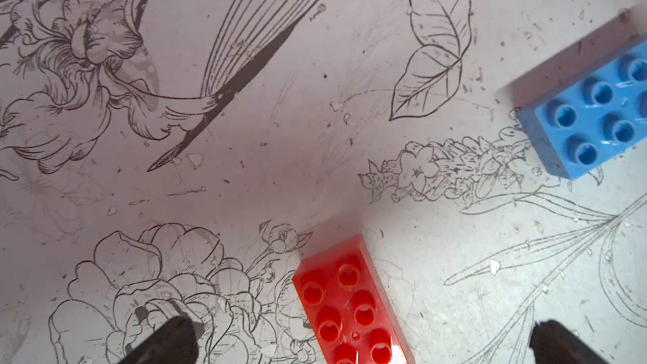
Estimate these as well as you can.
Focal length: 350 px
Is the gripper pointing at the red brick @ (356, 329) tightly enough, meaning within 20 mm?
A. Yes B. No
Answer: B. No
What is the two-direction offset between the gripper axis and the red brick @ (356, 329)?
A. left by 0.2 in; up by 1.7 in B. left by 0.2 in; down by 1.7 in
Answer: B. left by 0.2 in; down by 1.7 in
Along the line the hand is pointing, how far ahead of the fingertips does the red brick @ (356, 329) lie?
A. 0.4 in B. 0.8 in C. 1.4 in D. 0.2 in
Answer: C. 1.4 in
